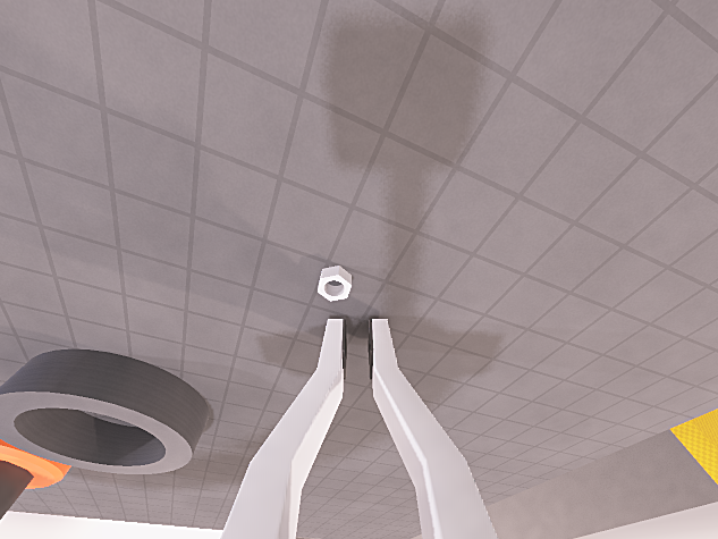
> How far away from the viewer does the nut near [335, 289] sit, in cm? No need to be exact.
12 centimeters
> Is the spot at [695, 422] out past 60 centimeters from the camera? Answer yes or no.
yes
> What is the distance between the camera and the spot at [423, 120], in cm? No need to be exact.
8 centimeters
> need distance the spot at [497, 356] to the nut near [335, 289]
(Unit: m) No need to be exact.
0.10 meters
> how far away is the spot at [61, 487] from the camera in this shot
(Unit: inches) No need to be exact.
11 inches
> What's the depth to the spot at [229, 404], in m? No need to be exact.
0.18 meters
